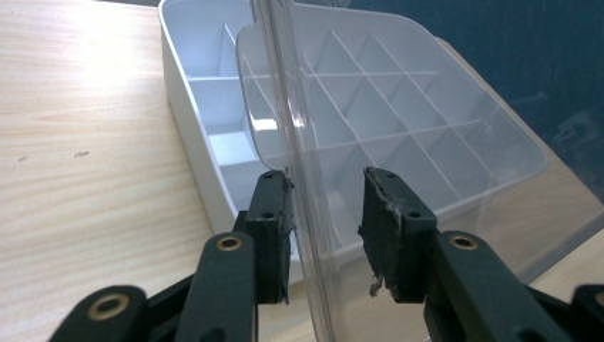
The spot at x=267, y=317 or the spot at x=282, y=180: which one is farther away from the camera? spot at x=267, y=317
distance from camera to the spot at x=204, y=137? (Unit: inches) 6.8
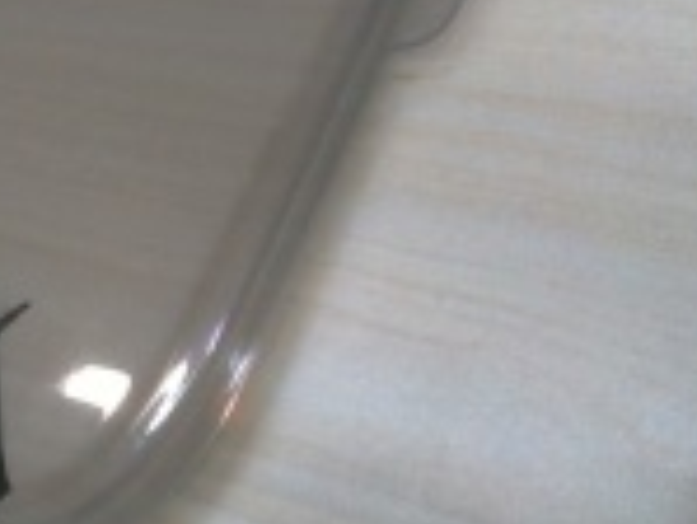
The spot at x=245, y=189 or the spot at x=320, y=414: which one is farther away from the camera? spot at x=245, y=189
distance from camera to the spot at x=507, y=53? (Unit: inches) 6.4
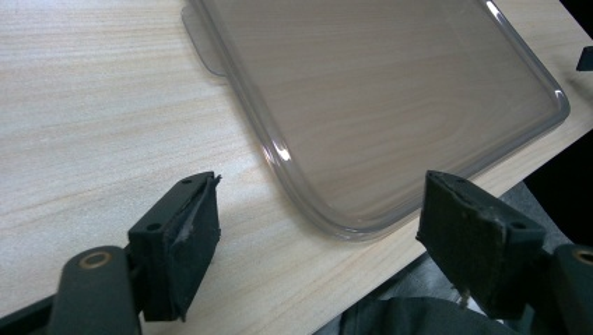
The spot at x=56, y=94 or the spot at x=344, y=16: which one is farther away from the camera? spot at x=344, y=16
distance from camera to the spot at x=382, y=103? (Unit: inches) 7.7
